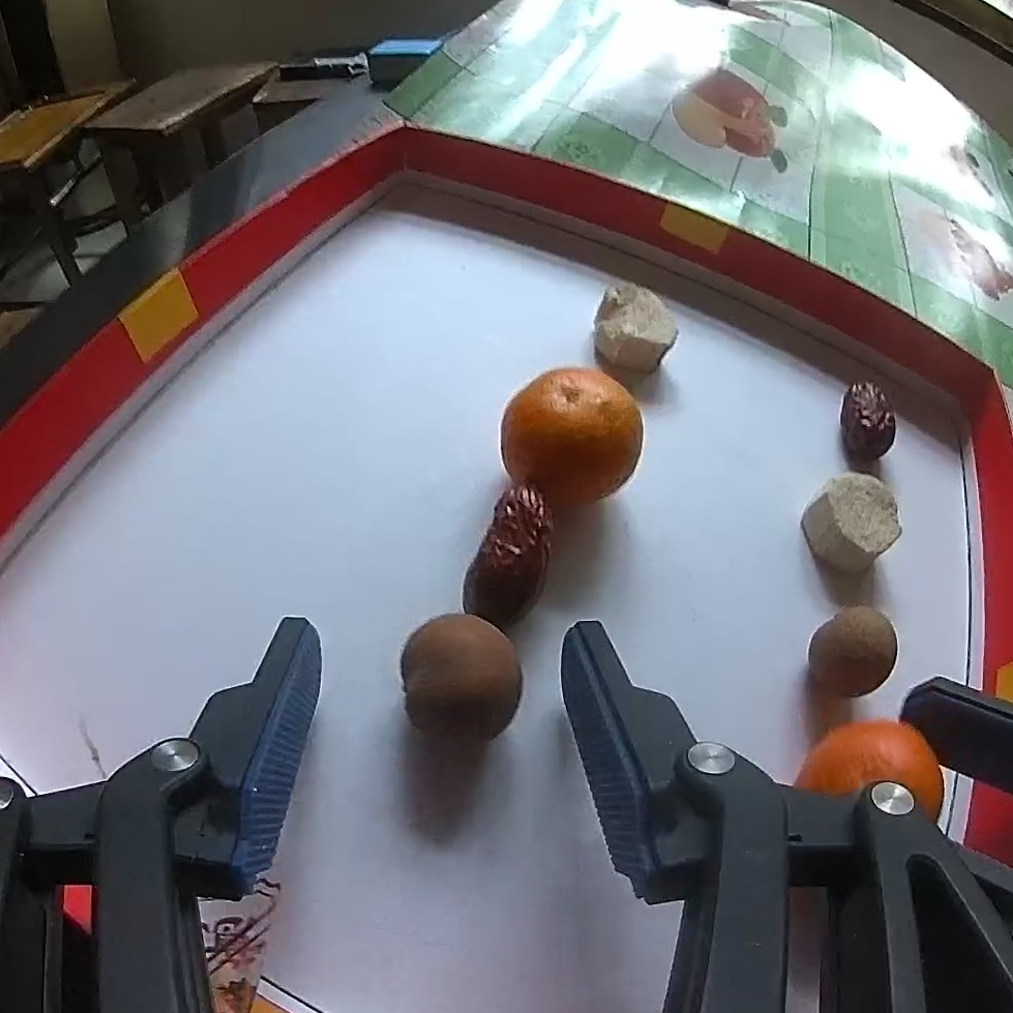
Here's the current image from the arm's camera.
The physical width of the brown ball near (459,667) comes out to 22 millimeters.
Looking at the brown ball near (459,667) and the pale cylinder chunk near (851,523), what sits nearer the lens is the brown ball.
